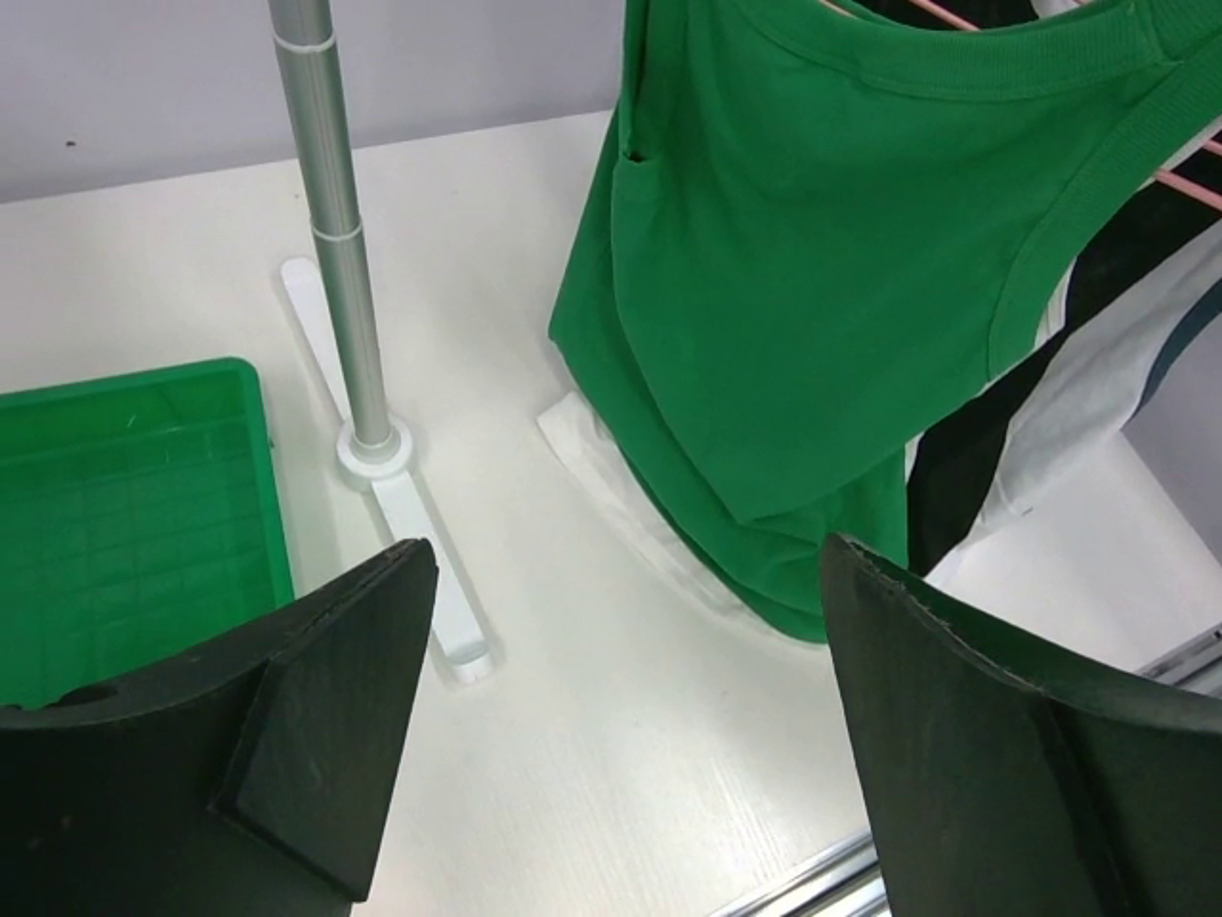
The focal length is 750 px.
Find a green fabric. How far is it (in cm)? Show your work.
Location: (842, 209)
Edge pixels: (625, 50), (1032, 338)
Apparent size = sqrt((1032 - 625)^2 + (338 - 50)^2) = 499 px
Physical size: about 25.7 cm
Depth = focal length * physical size / apparent size = 750 * 25.7 / 499 = 38.6 cm
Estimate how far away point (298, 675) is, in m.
0.09
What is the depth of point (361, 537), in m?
0.54
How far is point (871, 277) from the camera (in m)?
0.38
